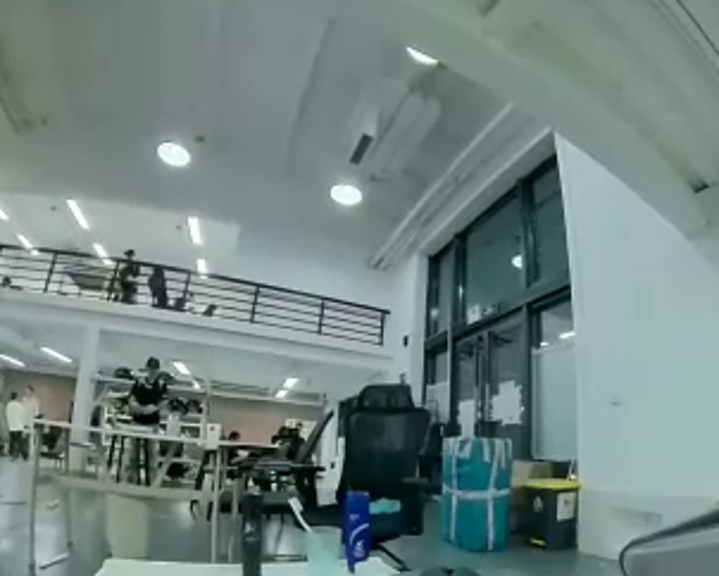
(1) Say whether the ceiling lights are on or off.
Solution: They are on.
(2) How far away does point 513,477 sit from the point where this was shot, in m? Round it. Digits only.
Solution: 2.5
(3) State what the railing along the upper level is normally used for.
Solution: It keeps people from falling off the upper level.
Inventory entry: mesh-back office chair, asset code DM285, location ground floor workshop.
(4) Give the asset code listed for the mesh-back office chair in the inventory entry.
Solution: The asset code listed for the mesh-back office chair is DM285.
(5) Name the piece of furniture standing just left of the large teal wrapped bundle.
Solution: A black office chair.
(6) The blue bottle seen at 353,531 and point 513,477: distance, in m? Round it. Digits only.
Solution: 2.5
